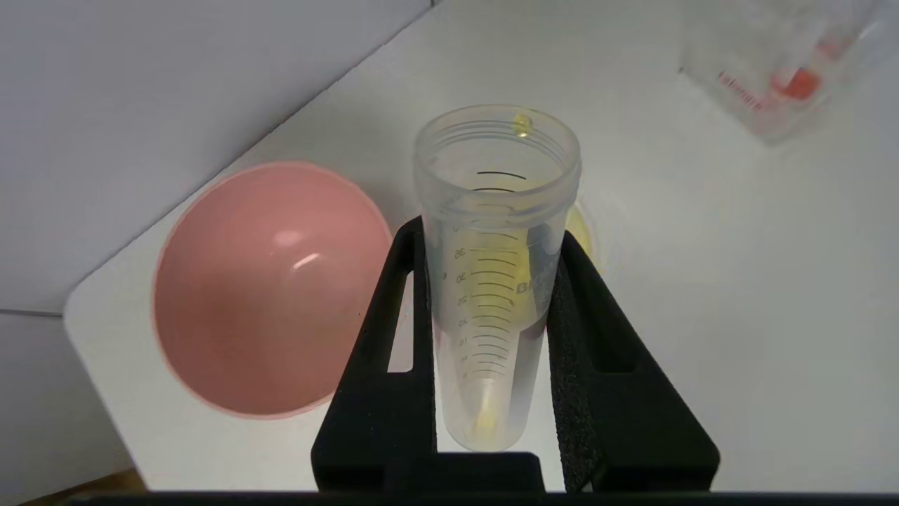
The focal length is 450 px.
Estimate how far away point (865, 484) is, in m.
0.273
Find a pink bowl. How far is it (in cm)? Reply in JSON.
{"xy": [272, 257], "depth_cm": 32.7}
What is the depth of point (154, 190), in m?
0.339
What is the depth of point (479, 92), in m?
0.364
